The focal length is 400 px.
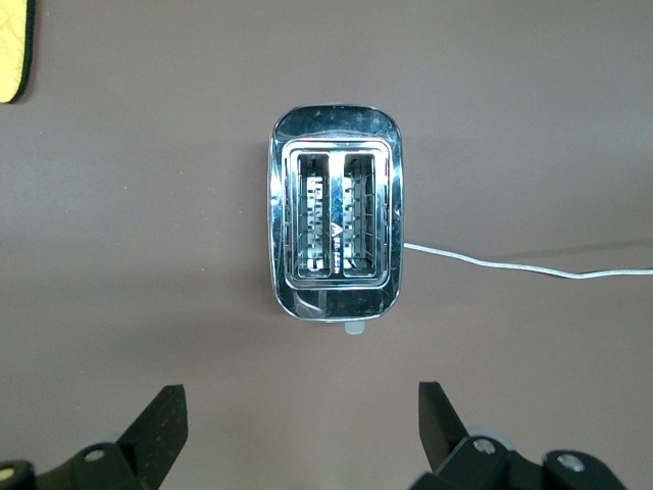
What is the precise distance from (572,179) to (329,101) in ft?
1.357

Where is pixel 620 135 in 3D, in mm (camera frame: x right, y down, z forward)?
(472, -180, 632)

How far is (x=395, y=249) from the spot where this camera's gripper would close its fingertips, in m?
0.311

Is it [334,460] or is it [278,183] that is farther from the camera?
[334,460]

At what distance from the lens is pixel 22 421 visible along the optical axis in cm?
63.8

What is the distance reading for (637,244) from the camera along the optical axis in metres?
0.651

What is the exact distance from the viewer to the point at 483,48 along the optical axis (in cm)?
61.1

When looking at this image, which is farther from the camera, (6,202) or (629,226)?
(629,226)

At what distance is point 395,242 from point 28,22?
61.4cm

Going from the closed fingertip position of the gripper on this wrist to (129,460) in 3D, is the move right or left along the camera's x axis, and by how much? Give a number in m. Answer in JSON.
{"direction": "left", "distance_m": 0.047}

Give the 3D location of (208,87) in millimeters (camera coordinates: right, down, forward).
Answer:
(-184, -244, 601)

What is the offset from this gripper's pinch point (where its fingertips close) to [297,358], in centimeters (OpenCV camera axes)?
(-4.1, 12.4, 48.4)

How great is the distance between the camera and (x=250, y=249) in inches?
24.70

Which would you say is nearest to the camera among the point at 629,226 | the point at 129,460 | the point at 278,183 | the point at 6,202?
the point at 129,460

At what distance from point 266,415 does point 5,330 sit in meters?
0.438

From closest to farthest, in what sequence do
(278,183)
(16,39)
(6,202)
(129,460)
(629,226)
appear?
(129,460), (278,183), (16,39), (6,202), (629,226)

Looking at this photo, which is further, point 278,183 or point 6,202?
point 6,202

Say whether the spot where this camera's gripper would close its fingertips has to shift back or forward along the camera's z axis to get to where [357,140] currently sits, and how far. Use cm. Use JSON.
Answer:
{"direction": "forward", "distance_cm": 27.6}

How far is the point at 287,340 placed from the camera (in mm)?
644

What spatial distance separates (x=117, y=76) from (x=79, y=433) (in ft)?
1.891

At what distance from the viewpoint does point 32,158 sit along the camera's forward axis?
0.599 m

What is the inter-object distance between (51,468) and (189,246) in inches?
17.20

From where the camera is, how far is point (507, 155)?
62.9 centimetres

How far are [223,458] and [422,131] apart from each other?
63.0 cm

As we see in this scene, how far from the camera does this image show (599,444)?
0.684 metres

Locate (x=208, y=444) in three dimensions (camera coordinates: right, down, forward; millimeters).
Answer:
(-201, 331, 656)

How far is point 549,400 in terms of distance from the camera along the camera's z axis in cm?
67.2
